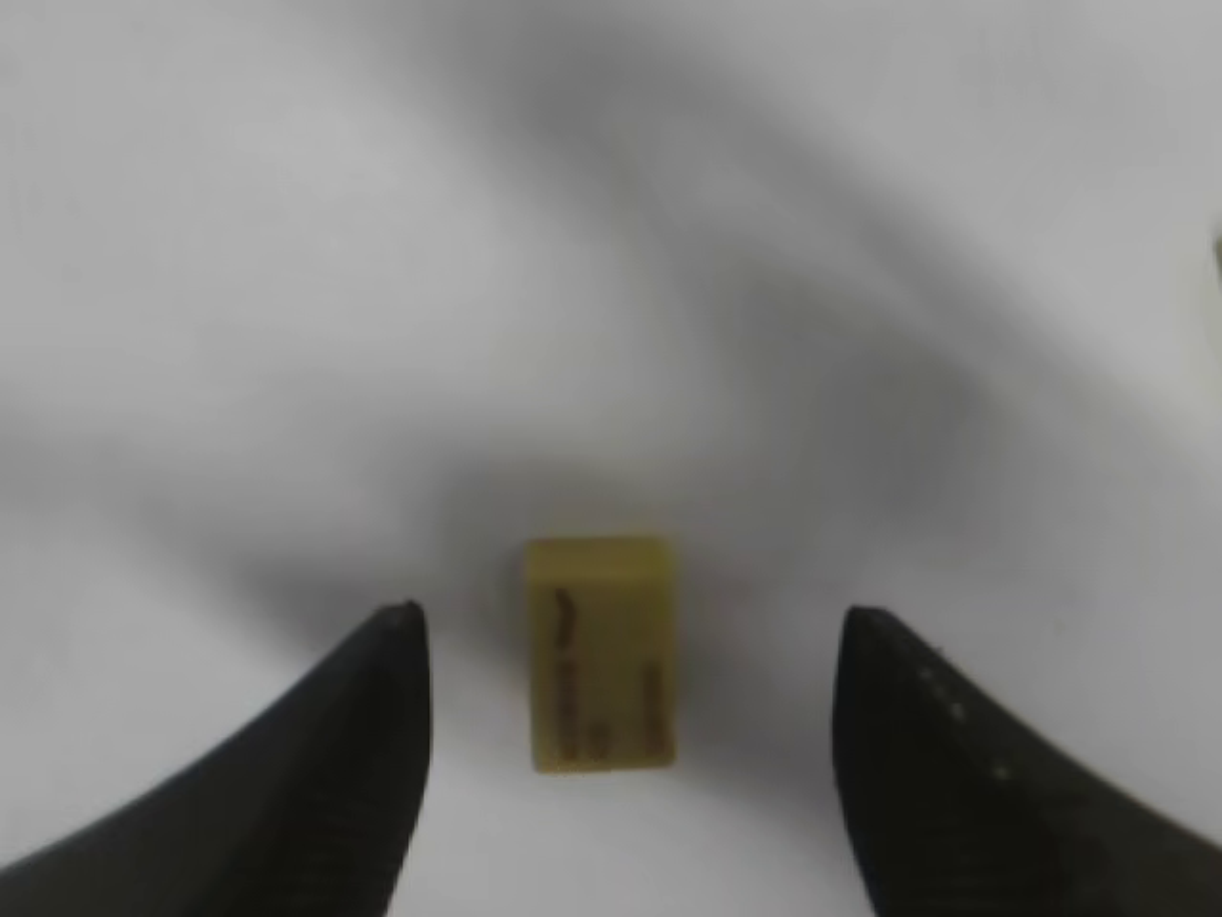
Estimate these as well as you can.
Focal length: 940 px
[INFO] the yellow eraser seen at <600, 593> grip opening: 2 cm
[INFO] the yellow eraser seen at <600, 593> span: 3 cm
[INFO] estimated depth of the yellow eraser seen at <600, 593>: 13 cm
